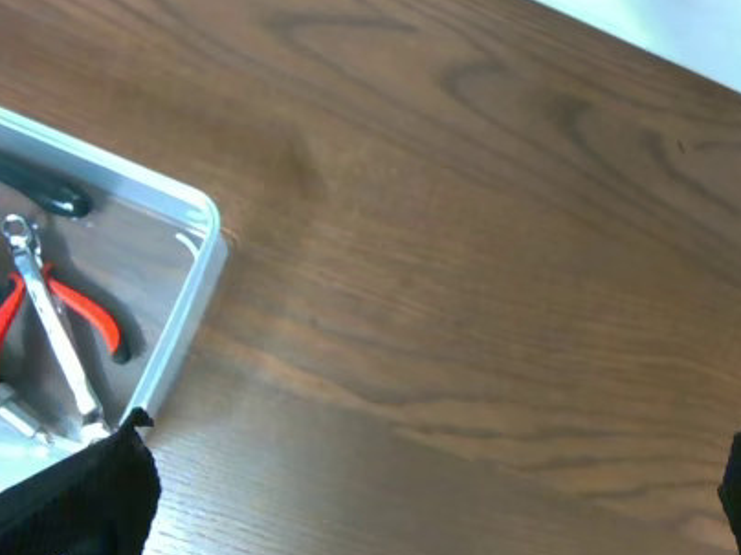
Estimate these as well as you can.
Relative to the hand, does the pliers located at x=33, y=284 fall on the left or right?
left

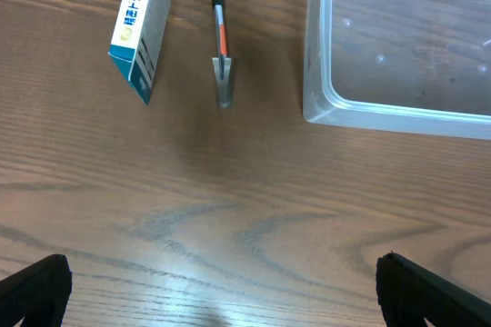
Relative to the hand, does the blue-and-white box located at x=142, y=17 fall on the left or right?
left

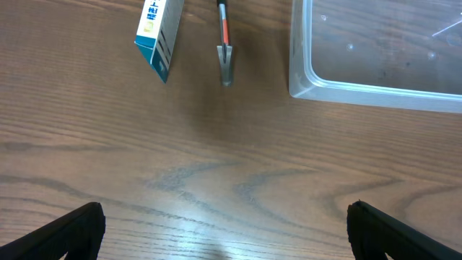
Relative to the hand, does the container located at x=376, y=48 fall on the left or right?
right

